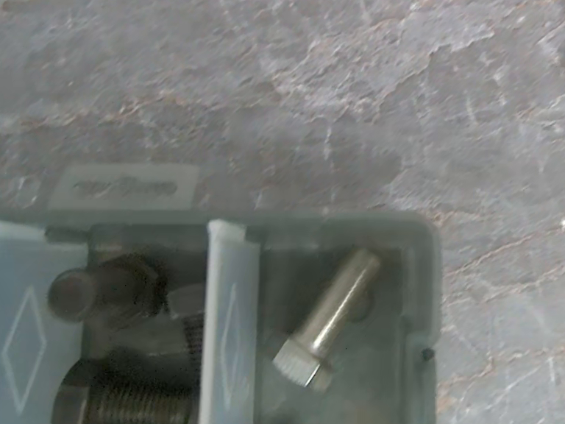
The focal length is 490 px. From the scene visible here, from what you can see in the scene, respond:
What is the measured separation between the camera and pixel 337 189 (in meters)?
0.204

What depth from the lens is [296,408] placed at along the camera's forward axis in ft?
0.644

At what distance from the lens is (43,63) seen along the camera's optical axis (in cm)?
23.2

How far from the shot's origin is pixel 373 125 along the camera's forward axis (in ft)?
0.671

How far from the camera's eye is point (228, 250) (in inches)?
6.32

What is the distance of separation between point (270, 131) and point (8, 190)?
0.104 metres

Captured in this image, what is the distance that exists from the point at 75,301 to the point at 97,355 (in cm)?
4.5

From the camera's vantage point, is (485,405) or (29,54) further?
(29,54)

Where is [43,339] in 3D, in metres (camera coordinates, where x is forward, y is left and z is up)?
(0.188, 0.074, -0.039)

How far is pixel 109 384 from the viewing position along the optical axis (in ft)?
0.638

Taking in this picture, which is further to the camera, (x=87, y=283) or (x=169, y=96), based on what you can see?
(x=169, y=96)

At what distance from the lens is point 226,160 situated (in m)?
0.214

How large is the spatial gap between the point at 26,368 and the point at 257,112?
113 millimetres

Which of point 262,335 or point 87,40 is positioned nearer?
point 262,335

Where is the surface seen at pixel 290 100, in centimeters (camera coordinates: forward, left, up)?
(21.2, -0.6, 4.4)

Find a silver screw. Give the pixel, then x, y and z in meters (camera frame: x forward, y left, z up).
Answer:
(327,322), at (0.180, -0.018, -0.037)

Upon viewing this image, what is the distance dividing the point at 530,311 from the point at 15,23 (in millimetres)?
240

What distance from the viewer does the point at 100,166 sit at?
0.726ft
